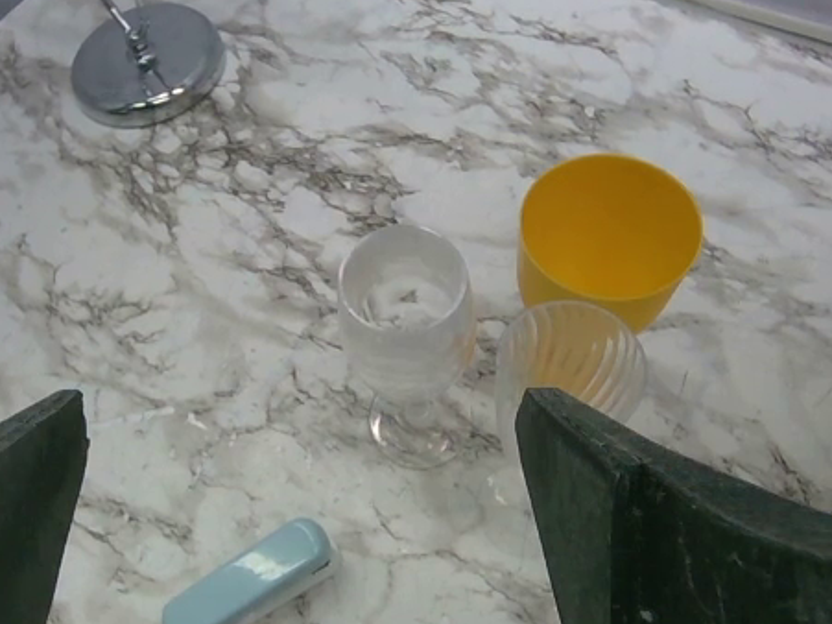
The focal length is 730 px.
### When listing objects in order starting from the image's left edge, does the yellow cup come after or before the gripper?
After

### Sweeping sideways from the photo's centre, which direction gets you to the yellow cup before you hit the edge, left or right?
Right

